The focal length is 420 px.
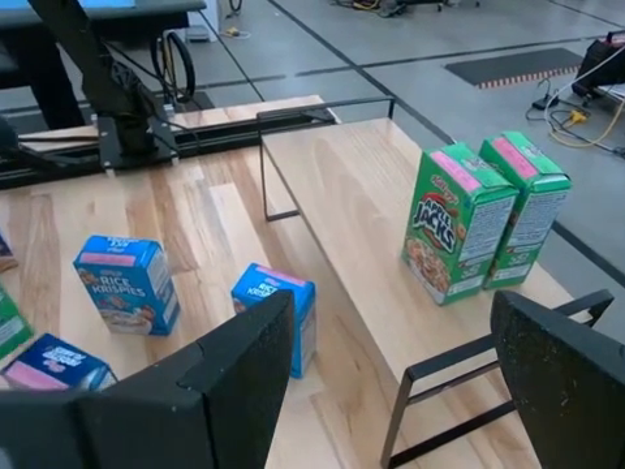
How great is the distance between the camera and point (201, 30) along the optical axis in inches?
143.84

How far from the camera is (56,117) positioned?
1.063m

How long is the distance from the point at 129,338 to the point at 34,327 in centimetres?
11.6

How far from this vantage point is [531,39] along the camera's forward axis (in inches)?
157.45

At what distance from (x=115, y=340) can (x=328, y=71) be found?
313.8cm

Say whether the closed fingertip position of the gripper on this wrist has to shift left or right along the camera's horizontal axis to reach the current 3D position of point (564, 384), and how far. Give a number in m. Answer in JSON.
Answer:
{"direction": "right", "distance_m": 0.023}

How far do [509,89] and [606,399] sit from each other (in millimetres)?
3571

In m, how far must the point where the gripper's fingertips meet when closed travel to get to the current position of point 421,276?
0.294

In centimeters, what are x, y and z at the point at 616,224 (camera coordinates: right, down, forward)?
(152.0, -4.9, 194.9)

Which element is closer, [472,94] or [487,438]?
[487,438]

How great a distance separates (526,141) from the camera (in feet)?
1.110

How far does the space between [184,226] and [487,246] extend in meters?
0.482

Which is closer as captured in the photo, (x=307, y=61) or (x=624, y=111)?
(x=624, y=111)

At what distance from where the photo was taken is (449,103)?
288.4 centimetres

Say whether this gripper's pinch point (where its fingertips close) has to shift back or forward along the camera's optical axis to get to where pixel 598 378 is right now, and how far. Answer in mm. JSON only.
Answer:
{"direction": "back", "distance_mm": 46}

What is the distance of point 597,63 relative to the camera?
2.717 metres

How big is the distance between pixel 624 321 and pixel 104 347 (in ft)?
5.852

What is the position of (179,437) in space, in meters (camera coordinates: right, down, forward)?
(-0.017, 0.026, 0.055)

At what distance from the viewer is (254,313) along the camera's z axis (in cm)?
9.2

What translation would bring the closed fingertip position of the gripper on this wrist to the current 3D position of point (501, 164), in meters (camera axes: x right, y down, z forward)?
(0.135, -0.077, 0.227)

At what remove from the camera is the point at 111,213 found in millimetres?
698

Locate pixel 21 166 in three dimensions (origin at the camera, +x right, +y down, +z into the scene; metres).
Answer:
(-0.485, -0.115, 0.759)

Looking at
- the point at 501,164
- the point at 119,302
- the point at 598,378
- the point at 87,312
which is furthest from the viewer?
the point at 87,312

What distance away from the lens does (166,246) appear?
0.639 meters

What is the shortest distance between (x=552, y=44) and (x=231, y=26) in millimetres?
3098

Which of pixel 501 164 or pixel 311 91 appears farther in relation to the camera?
pixel 311 91

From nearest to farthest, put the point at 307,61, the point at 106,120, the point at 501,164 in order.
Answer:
the point at 501,164 < the point at 106,120 < the point at 307,61
